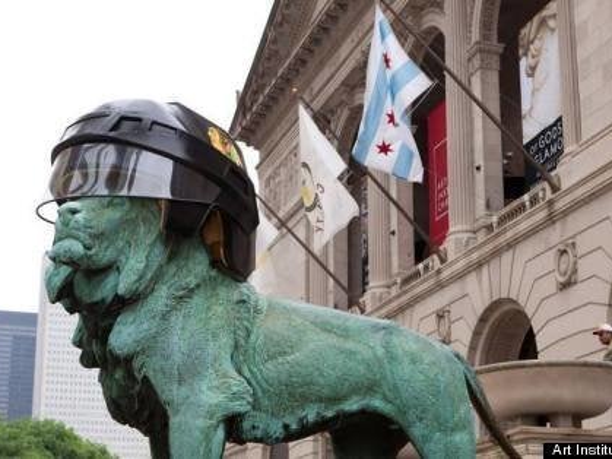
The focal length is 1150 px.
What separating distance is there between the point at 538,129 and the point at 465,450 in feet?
76.5

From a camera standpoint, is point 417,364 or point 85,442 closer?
point 417,364

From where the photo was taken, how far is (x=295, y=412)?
551 centimetres

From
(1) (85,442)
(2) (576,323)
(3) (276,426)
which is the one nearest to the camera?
(3) (276,426)

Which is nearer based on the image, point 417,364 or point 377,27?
point 417,364

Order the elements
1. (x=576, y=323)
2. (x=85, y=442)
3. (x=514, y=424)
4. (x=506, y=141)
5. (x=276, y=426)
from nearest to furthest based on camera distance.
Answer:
(x=276, y=426)
(x=514, y=424)
(x=576, y=323)
(x=506, y=141)
(x=85, y=442)

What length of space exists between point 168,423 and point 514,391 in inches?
356

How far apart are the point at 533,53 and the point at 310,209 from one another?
7.29 metres

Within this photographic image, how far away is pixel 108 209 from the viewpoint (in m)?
5.64

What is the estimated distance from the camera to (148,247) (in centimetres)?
564

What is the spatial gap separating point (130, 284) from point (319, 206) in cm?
2473

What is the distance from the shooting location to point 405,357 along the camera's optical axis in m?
5.70

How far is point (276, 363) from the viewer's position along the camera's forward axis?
557 cm

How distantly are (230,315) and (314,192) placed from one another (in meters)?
24.9

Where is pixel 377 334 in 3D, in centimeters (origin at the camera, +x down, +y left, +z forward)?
(53, -36, 578)

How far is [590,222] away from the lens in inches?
955

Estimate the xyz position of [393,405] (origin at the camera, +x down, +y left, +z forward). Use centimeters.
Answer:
(86, -43, 563)

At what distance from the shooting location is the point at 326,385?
553cm

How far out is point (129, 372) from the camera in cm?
558

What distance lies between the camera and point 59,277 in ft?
18.1

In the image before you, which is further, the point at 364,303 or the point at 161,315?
the point at 364,303

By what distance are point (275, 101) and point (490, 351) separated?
2232cm

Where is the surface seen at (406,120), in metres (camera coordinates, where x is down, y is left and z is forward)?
(-2.48, -2.30, 26.20)
